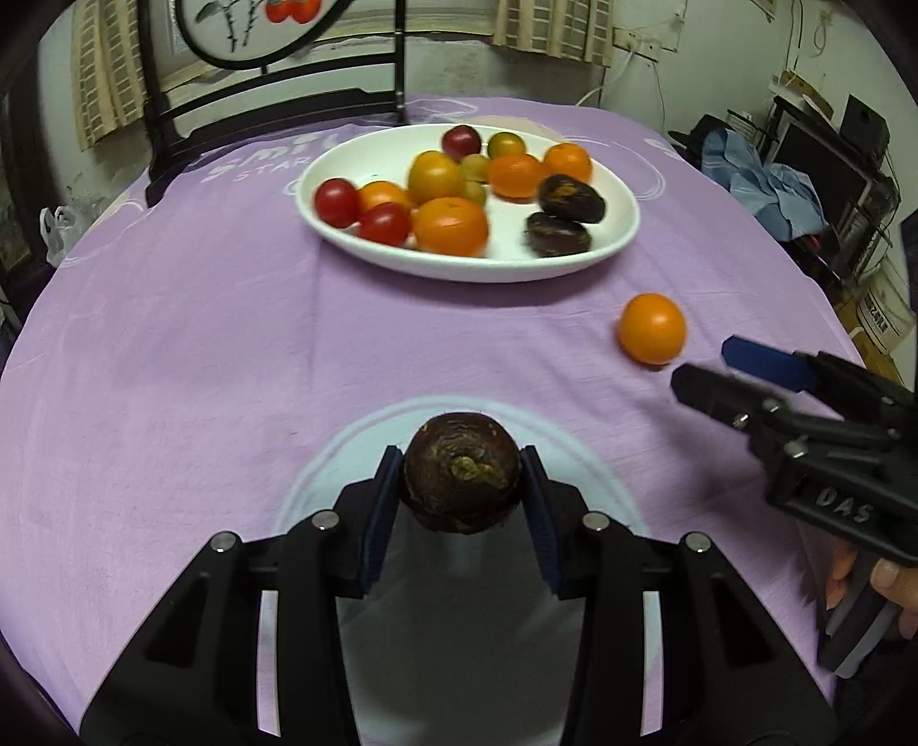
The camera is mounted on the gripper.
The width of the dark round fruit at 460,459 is 36 mm.
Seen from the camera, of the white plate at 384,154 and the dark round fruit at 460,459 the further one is the white plate.
